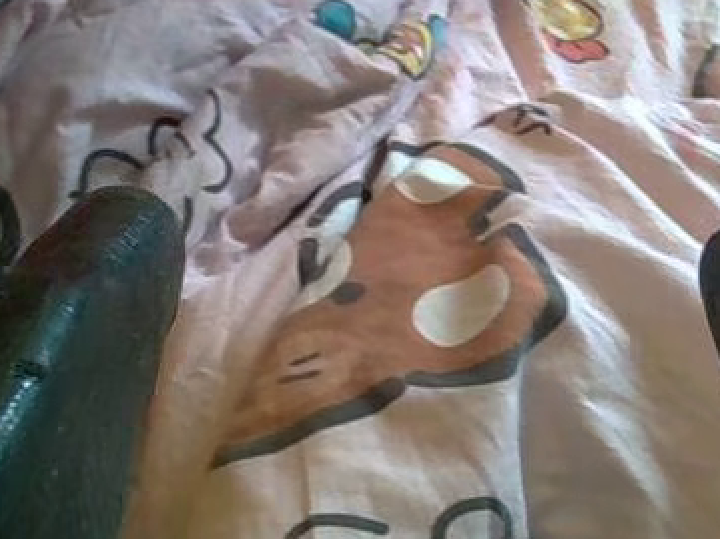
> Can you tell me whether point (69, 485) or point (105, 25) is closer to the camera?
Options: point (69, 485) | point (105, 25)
point (69, 485)
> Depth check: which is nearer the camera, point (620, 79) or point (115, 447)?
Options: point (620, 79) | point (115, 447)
point (115, 447)
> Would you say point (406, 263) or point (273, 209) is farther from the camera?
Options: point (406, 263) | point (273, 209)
point (273, 209)
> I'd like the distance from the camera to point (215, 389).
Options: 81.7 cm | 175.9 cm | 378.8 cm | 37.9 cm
37.9 cm
